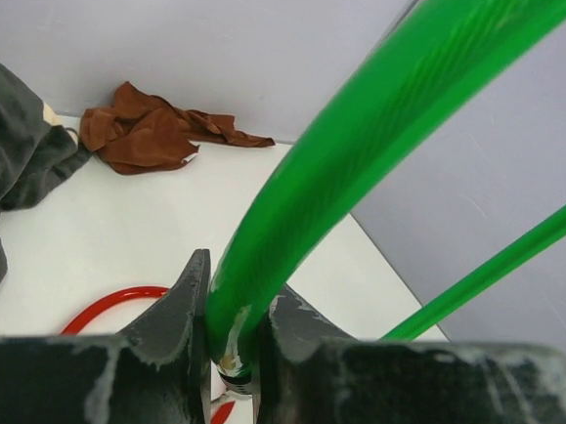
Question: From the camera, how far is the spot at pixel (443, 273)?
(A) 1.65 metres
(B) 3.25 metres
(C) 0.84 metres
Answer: C

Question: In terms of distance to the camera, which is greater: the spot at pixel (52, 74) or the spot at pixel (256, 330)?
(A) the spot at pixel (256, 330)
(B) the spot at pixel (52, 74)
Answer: B

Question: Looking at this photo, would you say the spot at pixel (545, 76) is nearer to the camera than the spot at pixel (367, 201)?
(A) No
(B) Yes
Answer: B

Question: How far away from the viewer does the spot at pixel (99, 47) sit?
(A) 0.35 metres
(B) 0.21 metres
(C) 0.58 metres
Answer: C

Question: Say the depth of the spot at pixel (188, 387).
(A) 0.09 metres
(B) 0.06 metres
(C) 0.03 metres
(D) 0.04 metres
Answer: B

